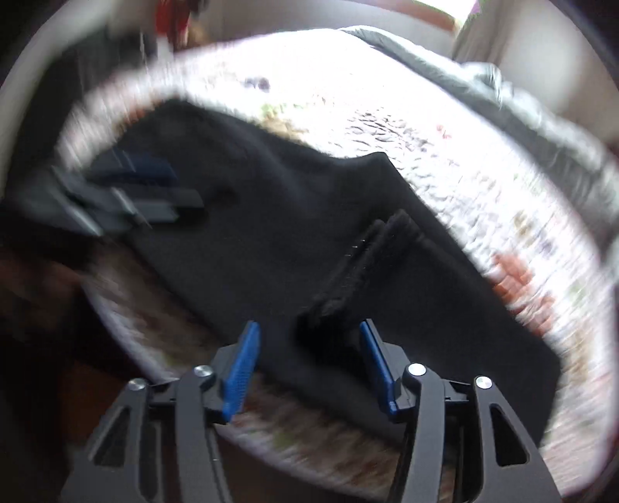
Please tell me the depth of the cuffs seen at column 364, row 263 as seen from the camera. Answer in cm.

16.2 centimeters.

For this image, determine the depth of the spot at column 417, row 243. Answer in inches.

6.9 inches.

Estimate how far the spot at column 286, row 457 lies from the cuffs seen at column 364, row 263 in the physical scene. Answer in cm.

14.5 centimeters.

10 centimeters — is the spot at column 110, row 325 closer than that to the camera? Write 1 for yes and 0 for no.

0

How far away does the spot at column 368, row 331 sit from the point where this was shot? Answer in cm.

10.6 centimeters.

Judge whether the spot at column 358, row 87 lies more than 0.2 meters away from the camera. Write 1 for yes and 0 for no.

1

